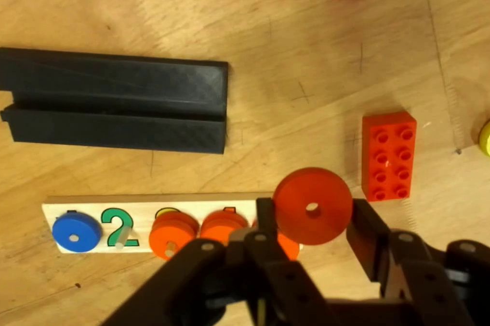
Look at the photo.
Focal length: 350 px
1. Which side of the red-orange disc at [222, 222], left or right from the camera's view, is farther from the orange disc at [312, 196] for a hand to reach in?
[1] left
[2] right
[1] left
2. The blue disc at [76, 229] would fall on which page of a book spread, left or right, if the image is printed as-is?
[1] left
[2] right
[1] left
3. Is the blue disc at [76, 229] closer to the image's left edge than to its right edge?
[1] no
[2] yes
[2] yes
4. If the blue disc at [76, 229] gets picked up only if it is not farther from the camera than the orange disc at [312, 196], does the blue disc at [76, 229] get picked up?
[1] yes
[2] no
[2] no
5. If the orange disc at [312, 196] rolls and bumps the red-orange disc at [222, 222], does the red-orange disc at [222, 222] get pushed right or left as the camera sees it?
[1] right
[2] left
[2] left
